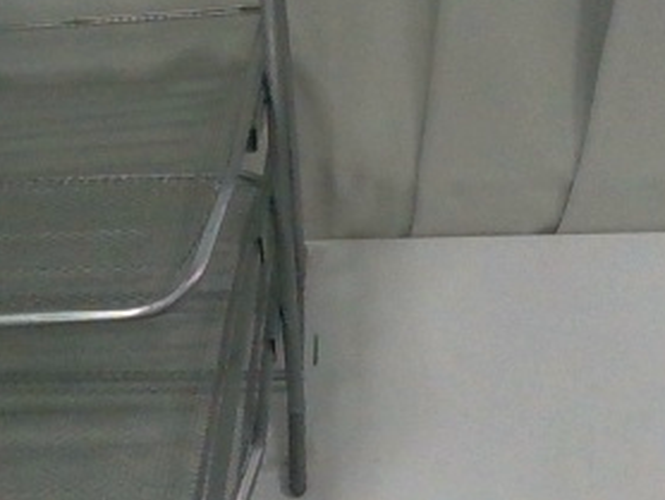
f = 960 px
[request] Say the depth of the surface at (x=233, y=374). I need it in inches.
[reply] 14.0 inches or so.
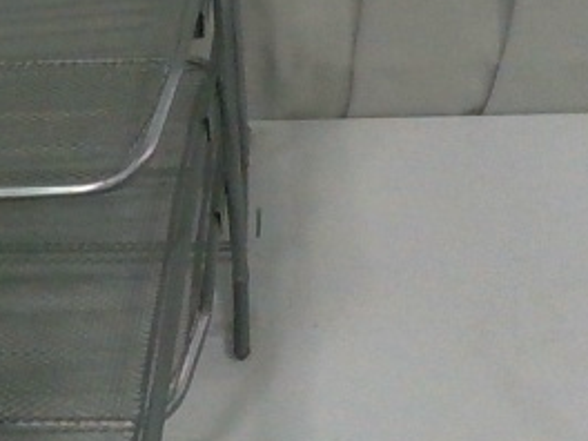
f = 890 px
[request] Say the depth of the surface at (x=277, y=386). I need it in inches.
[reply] 18.7 inches or so.
